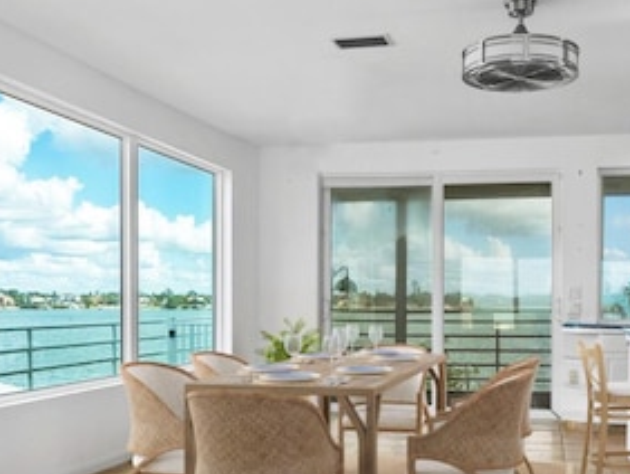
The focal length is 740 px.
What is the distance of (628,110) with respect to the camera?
5.68 meters

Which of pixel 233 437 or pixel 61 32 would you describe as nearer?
pixel 233 437

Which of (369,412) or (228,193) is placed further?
(228,193)

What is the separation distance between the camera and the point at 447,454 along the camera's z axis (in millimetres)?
3021

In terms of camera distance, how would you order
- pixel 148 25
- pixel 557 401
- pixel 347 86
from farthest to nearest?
1. pixel 557 401
2. pixel 347 86
3. pixel 148 25

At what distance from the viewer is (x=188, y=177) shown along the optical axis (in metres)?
7.30

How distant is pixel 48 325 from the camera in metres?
7.51

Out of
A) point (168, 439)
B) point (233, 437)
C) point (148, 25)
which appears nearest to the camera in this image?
point (233, 437)

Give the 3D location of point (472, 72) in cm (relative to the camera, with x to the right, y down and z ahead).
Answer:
(78, -80, 363)

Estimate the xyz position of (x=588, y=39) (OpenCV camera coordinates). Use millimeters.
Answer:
(1561, -1118, 4131)

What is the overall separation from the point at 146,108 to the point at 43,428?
2.45 metres

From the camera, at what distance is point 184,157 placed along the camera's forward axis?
640cm

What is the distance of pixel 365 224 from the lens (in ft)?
24.3

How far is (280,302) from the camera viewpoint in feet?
24.4

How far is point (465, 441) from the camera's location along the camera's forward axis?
2997 mm

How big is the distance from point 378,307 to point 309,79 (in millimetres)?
2767

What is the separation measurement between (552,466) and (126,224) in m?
3.43

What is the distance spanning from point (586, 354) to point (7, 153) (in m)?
4.59

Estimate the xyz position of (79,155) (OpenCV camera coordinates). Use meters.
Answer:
(-2.17, -0.74, 7.38)

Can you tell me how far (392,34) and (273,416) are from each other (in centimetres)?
249

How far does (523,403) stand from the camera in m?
3.10

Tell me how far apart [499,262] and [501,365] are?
0.99 metres
